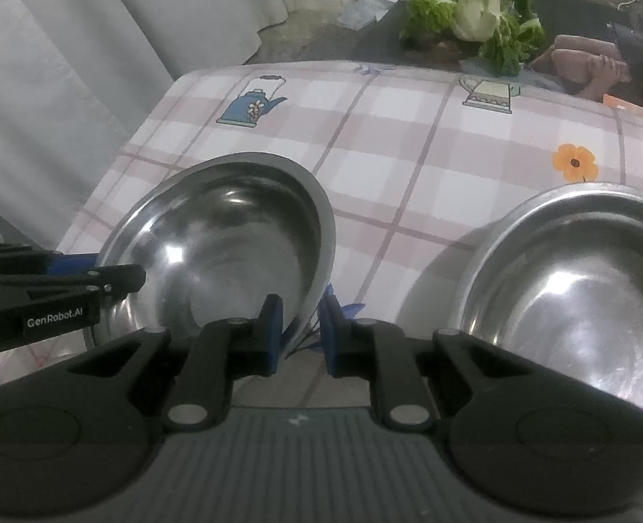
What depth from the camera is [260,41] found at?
1292mm

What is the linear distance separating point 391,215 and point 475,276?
0.092 meters

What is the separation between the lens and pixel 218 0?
1.085 meters

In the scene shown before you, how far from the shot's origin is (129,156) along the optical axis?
1.202ft

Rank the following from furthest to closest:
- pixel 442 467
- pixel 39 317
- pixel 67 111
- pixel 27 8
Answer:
pixel 67 111 → pixel 27 8 → pixel 39 317 → pixel 442 467

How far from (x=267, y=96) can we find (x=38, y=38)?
932 mm

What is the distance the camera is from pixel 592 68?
0.977 ft

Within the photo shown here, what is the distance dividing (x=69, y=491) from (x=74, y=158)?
123.4cm

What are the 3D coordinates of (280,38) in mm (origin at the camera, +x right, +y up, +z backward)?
(-152, 871, -1283)

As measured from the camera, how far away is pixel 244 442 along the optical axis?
53mm

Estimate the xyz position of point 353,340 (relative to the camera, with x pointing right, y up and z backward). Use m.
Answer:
(0.009, -0.021, -0.100)

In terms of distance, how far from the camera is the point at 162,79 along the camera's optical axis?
1049mm

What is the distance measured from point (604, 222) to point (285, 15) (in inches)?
62.18

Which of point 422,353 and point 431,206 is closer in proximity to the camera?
point 422,353

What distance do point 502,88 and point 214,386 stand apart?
30.9 cm

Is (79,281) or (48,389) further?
(79,281)

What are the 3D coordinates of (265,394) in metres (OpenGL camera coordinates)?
(-0.031, -0.077, -0.206)

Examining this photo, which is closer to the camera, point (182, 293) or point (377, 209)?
point (182, 293)

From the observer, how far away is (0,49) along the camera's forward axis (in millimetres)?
609

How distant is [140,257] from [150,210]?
0.090 feet

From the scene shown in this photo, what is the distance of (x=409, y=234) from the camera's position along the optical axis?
0.226 m

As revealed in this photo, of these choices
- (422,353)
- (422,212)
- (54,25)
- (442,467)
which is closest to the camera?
(442,467)

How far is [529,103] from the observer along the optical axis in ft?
0.802
